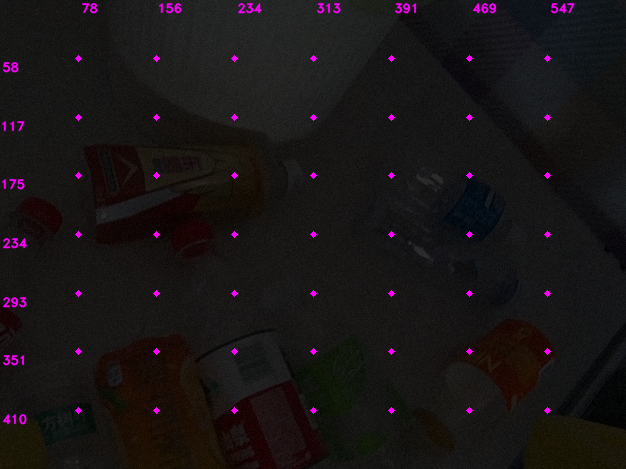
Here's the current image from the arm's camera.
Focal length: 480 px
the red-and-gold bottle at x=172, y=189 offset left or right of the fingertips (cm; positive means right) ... -8
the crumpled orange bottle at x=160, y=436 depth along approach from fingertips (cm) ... 13
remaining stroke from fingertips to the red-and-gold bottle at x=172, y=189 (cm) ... 27
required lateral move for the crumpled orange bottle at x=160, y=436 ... left
